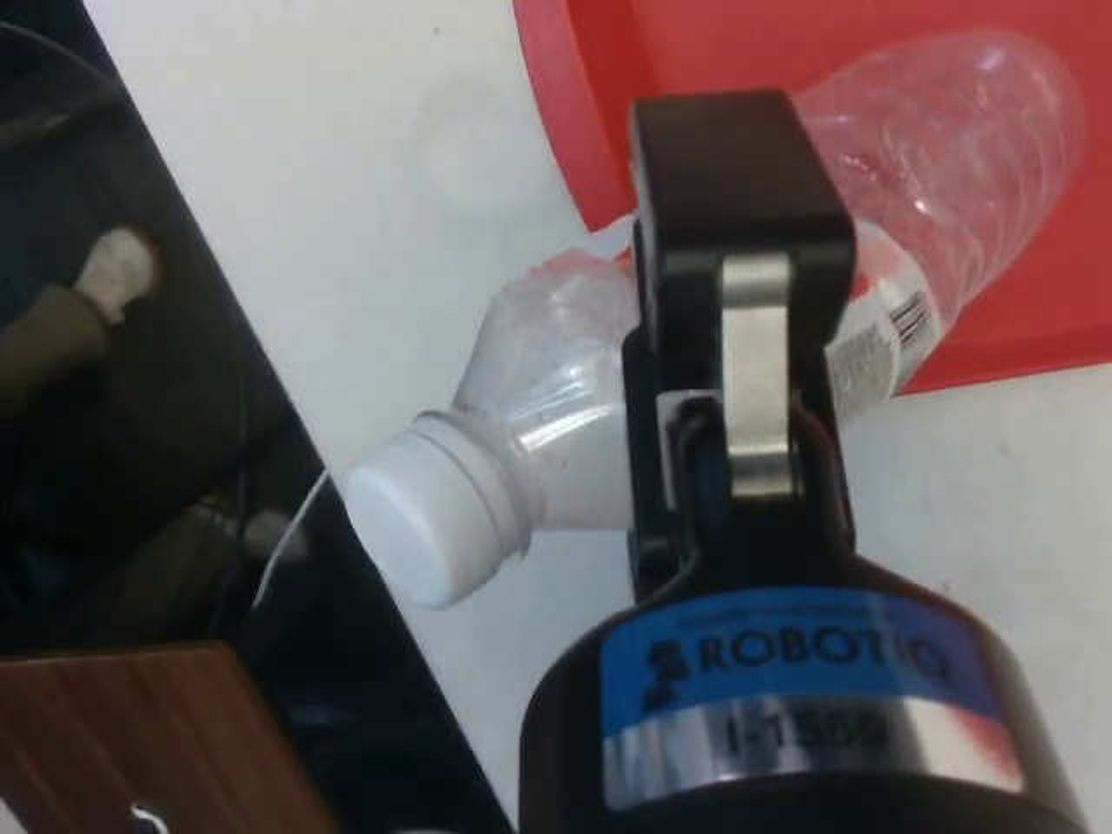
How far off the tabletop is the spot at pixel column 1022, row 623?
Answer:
0.000 m
